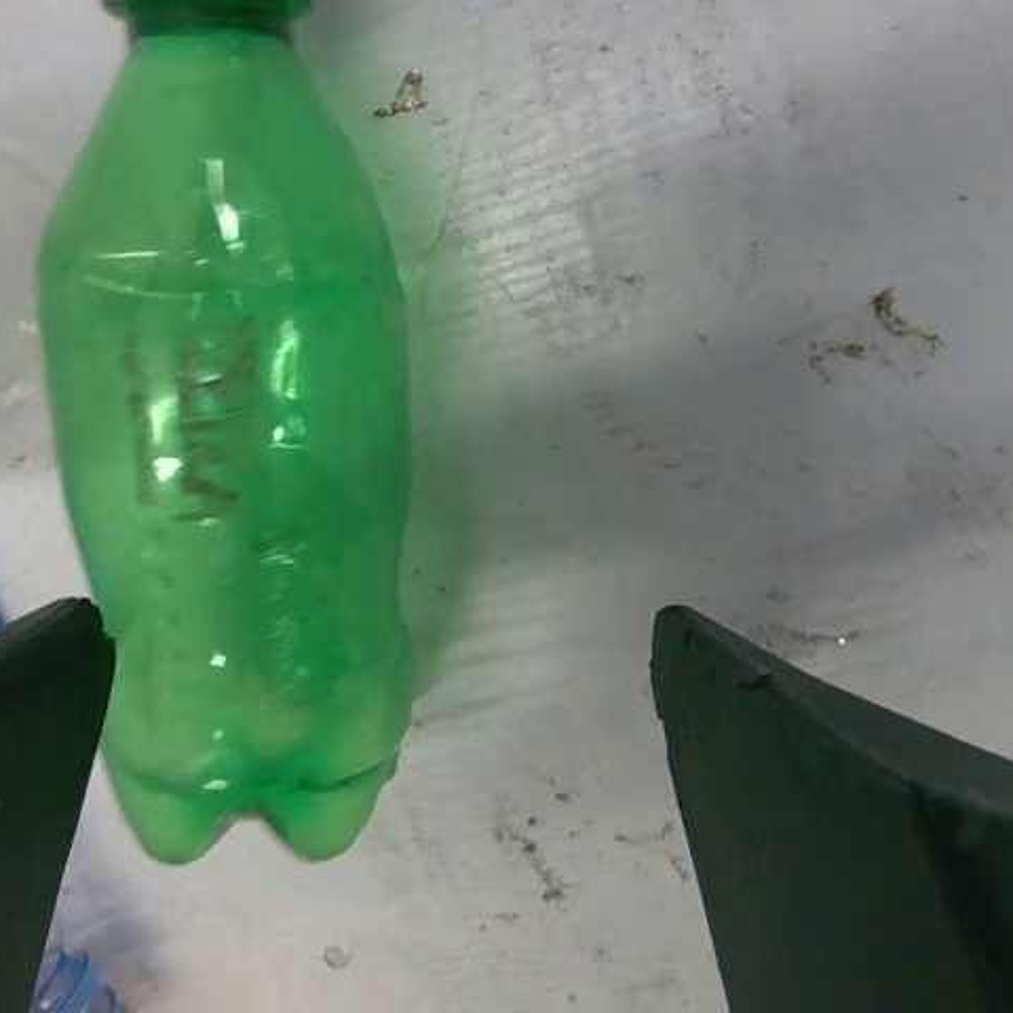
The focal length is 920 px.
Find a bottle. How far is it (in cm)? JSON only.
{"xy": [222, 296], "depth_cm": 13.2}
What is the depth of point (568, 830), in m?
0.201
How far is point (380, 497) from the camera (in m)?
0.149
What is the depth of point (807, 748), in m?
0.092
